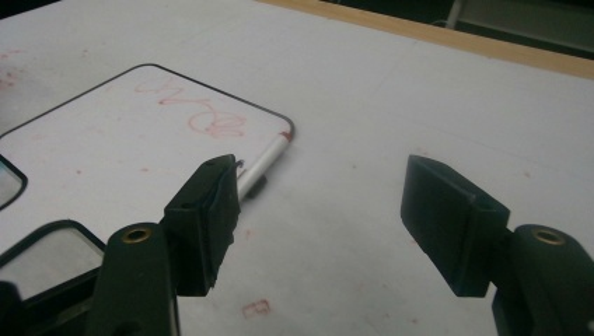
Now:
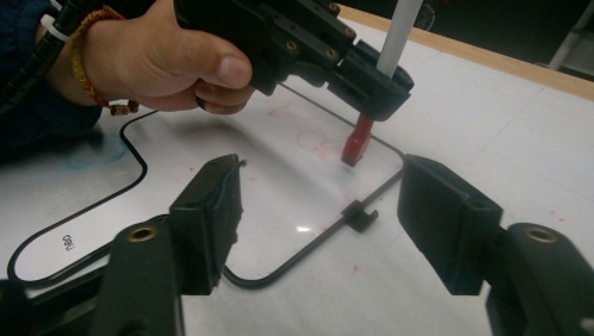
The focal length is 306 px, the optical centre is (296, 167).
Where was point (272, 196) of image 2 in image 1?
[165, 183]
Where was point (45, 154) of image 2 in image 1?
out of view
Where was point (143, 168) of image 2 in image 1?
[23, 181]
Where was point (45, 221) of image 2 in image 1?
out of view
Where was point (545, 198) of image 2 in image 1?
[413, 138]
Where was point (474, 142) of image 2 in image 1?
[356, 99]
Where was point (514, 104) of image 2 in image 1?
[392, 59]
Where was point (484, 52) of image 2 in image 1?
[370, 15]
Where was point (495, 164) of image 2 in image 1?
[373, 116]
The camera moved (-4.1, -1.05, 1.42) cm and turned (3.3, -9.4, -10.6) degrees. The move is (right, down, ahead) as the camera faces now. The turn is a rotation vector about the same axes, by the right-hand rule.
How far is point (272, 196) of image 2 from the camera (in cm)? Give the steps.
Match in image 1: (165, 183)
Lens distortion: small
With the camera's turn undone = (165, 183) rotated by (-3.3, 9.4, 10.6) degrees = (218, 181)
Disparity in x = 218 − 272 = -54 px
Pixels from centre = 218 − 296 = -78 px
Depth = (focal length × move right − pixels from centre × move ahead) ÷ disparity = (306 × (-4.1) − (-78) × 1.42) ÷ (-54) = (-1254.6 − (-110.76)) ÷ (-54) = -1143.84 ÷ (-54) = 21.2 cm
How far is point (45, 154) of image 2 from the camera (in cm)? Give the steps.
Match in image 1: out of view, so can't triangulate
Depth by eye ≈ 24.5 cm
